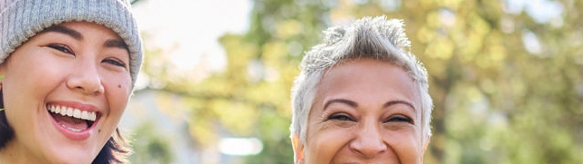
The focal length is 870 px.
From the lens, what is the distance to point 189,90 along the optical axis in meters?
10.3

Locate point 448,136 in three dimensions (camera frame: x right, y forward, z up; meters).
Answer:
(4.19, 23.89, -1.46)

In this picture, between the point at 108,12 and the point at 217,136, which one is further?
the point at 217,136

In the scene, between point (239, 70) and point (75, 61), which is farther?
point (239, 70)

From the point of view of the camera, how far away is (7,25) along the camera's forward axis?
98.3 inches

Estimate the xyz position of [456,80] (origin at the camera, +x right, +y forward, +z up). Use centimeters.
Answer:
(304, 1650, 3)

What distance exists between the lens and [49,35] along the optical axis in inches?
95.8

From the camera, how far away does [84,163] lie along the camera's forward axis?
2482 millimetres

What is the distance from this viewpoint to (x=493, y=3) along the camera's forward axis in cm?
1107

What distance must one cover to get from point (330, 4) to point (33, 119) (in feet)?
44.3

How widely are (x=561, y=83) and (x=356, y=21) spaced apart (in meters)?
11.7

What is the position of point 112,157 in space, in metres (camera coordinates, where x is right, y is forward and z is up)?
(-0.64, 3.07, -0.27)

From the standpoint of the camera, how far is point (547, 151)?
1564cm

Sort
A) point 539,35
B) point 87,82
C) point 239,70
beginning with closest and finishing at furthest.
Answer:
point 87,82, point 239,70, point 539,35

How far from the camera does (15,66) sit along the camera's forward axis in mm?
2464

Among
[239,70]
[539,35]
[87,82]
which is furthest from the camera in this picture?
[539,35]

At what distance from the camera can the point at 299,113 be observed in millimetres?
2658

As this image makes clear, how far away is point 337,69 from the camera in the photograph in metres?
2.55

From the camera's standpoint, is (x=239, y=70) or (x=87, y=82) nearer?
(x=87, y=82)

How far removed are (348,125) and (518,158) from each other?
15.8 metres

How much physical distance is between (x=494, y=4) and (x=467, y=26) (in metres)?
2.40

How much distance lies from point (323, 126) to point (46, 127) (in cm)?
79

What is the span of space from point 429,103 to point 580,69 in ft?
38.0
